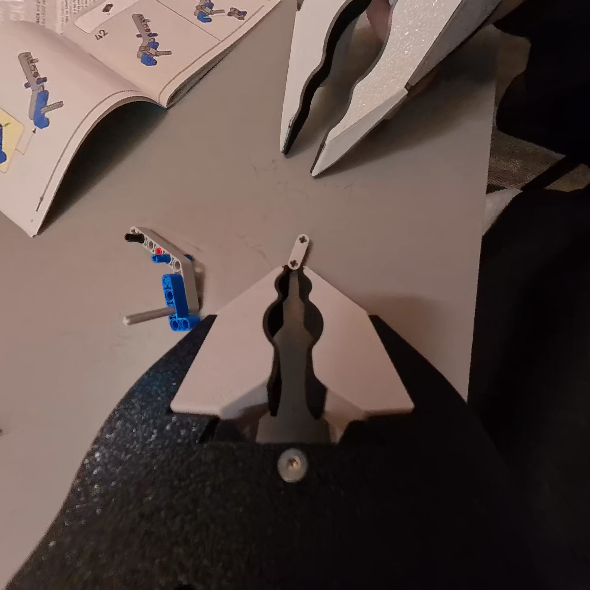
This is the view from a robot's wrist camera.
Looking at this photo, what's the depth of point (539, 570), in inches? 1.6 inches.
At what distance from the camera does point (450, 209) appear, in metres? 0.164 metres.
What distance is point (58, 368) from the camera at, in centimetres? 14.0 centimetres.
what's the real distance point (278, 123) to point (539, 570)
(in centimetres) 22.3 centimetres.
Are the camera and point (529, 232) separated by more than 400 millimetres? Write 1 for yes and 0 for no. 0
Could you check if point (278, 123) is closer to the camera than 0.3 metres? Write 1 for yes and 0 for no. 1
